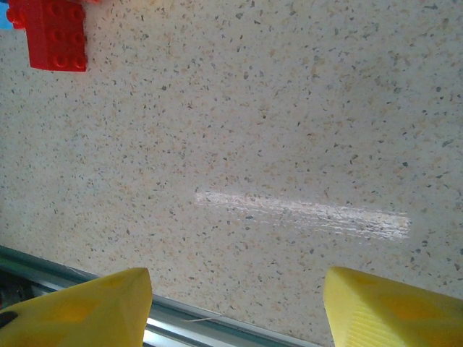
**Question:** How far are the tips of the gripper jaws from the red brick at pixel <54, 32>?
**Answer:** 20.9 cm

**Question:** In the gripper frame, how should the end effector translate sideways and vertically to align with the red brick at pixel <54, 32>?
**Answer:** left 12.5 cm; up 7.6 cm

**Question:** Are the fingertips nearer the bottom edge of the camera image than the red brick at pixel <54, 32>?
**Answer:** yes

